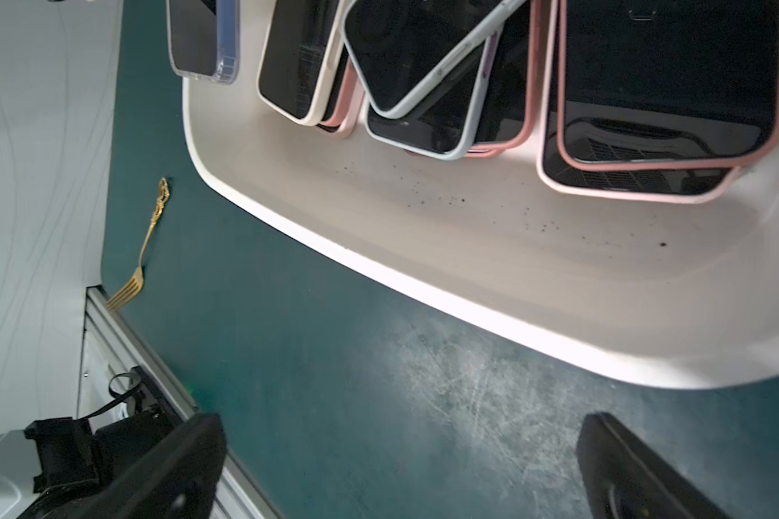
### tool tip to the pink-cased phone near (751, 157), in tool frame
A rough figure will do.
129 mm to the right; 45 mm up; 72 mm forward

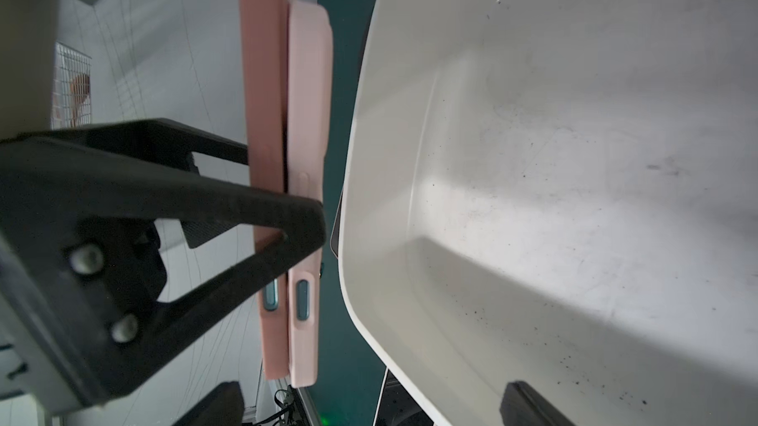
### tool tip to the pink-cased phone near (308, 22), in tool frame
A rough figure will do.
17 mm to the left; 105 mm up; 37 mm forward

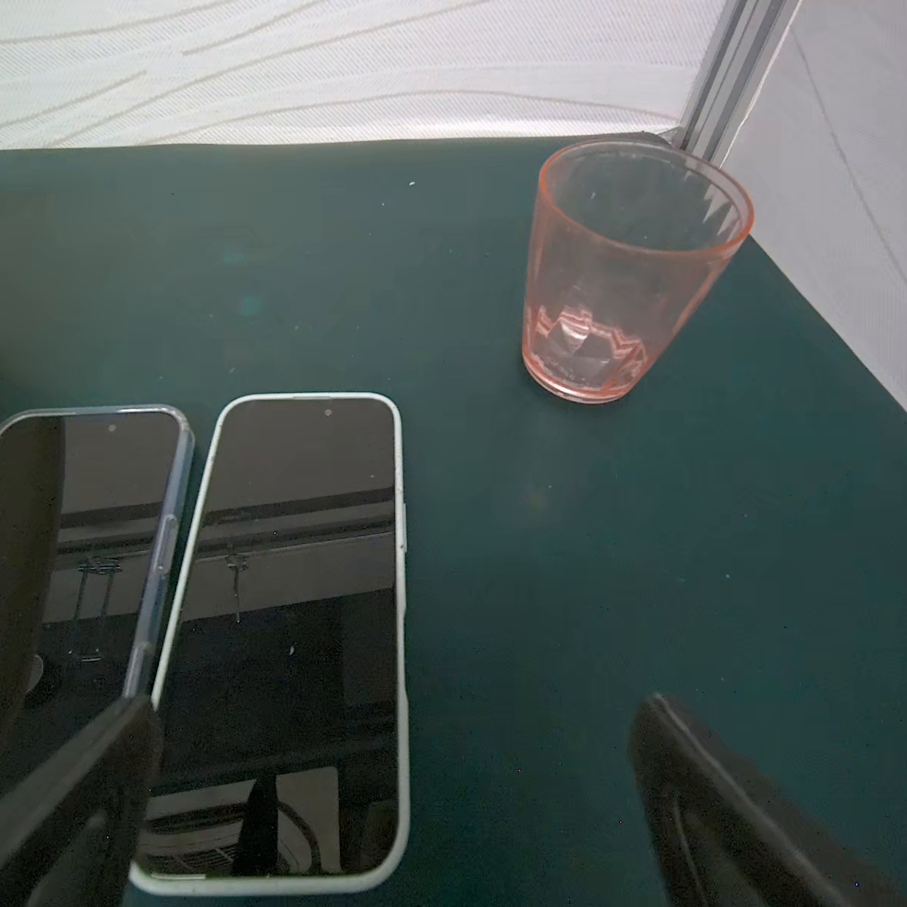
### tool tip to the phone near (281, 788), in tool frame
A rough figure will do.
29 mm to the left; 57 mm down; 24 mm forward

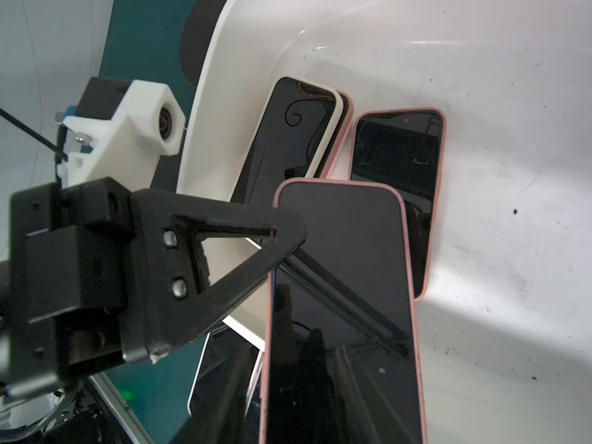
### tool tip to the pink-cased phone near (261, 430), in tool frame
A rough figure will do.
8 mm to the left; 5 mm down; 18 mm back

